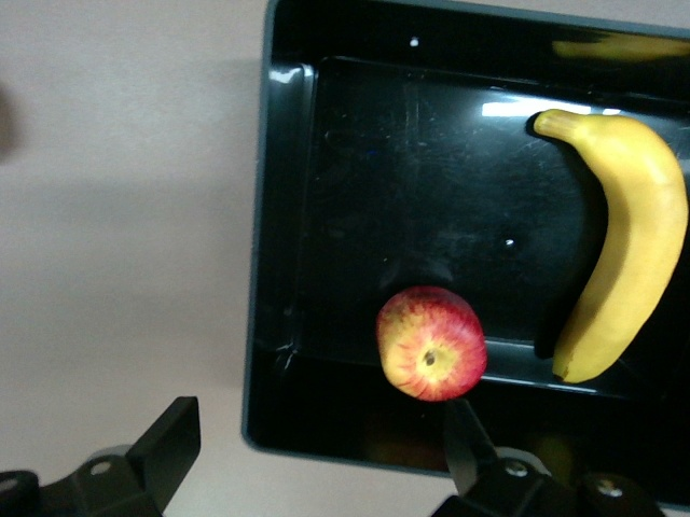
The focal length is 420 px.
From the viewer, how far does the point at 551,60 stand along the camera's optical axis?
0.742 feet

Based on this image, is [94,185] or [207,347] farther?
[207,347]

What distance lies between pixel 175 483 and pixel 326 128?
0.744ft

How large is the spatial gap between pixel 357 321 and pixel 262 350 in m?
0.097

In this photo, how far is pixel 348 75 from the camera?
0.902ft

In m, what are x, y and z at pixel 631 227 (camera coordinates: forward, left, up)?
(0.259, -0.177, 0.022)

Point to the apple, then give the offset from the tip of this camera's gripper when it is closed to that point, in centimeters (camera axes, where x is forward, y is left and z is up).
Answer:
(431, 343), offset (9.1, -6.1, 1.3)

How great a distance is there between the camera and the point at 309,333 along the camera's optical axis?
1.085ft

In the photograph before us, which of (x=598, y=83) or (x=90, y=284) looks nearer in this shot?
(x=598, y=83)

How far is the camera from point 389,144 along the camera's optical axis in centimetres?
28.6

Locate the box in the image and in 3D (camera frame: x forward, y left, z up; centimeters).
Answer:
[259, 215], at (20.3, 4.3, 2.3)

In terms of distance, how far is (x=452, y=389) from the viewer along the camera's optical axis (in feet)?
0.864

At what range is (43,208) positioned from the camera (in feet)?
1.027

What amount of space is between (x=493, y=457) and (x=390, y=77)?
0.780 ft

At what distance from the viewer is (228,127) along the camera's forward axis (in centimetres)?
28.9

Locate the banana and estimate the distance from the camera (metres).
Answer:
[631, 248], 0.260 metres

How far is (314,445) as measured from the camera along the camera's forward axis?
9.80 inches

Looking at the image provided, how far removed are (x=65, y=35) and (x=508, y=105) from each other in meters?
0.299

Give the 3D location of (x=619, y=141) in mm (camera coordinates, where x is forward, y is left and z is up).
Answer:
(250, -163, 73)

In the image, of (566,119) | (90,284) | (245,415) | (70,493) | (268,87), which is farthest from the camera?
(90,284)
